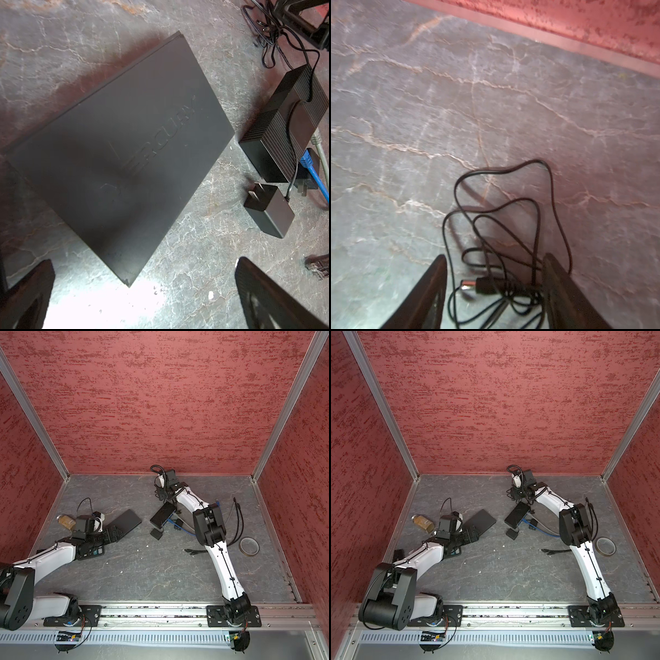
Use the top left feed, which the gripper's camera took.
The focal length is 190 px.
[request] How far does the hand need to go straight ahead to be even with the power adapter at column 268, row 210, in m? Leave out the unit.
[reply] 0.093
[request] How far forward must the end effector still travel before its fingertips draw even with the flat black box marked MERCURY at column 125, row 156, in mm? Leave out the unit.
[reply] 50
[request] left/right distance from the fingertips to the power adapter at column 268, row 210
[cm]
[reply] right 13.5
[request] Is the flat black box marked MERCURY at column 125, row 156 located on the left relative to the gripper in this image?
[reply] Yes
